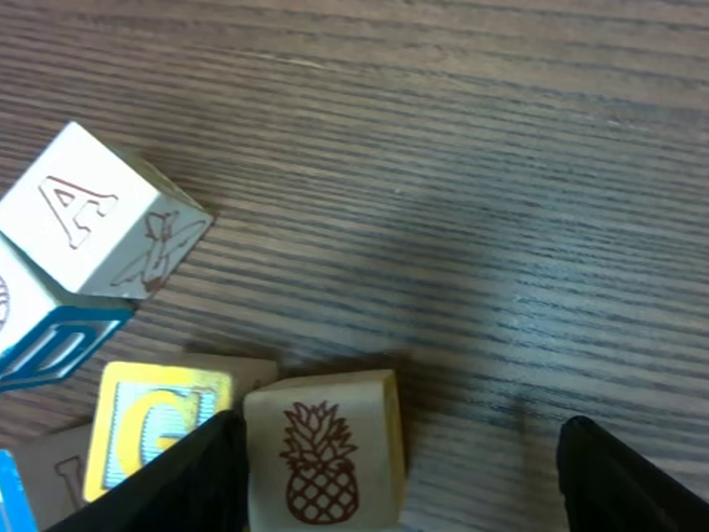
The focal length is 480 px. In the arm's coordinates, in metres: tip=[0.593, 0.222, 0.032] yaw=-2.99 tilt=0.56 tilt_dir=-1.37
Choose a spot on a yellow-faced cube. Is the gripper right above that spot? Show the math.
Yellow-faced cube: at (160, 399)
Spot straight below the gripper: (417, 410)
Gap right in the picture ≈ -0.055 m
Gap up in the picture ≈ 0.006 m
Picture right, in the arm's axes = (cos(yaw), sin(yaw)) = (cos(-2.99), sin(-2.99)) = (-0.989, -0.151)
Picture up, in the arm's axes = (-sin(yaw), cos(yaw)) = (0.151, -0.989)
Move = gap right × picture right + gap up × picture up = -0.055 × (-0.989, -0.151) + 0.006 × (0.151, -0.989) = (0.055, 0.002) m
Target = tip + move = (0.593, 0.222) + (0.055, 0.002) = (0.648, 0.224) m
Length of the move = √(0.055² + 0.002²) = 0.055 m
Lined up (within 0.02 m)? 0.055 ≥ 0.02, so no
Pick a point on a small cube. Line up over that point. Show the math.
Small cube: at (108, 226)
Spot straight below the gripper: (417, 410)
Gap right in the picture ≈ -0.070 m
Gap up in the picture ≈ 0.044 m
Picture right, in the arm's axes = (cos(yaw), sin(yaw)) = (cos(-2.99), sin(-2.99)) = (-0.989, -0.151)
Picture up, in the arm's axes = (-sin(yaw), cos(yaw)) = (0.151, -0.989)
Move = gap right × picture right + gap up × picture up = -0.070 × (-0.989, -0.151) + 0.044 × (0.151, -0.989) = (0.076, -0.033) m
Target = tip + move = (0.593, 0.222) + (0.076, -0.033) = (0.669, 0.189) m
Length of the move = √(0.076² + (-0.033)²) = 0.083 m
Already lined up (within 0.02 m)? 0.083 ≥ 0.02, so no
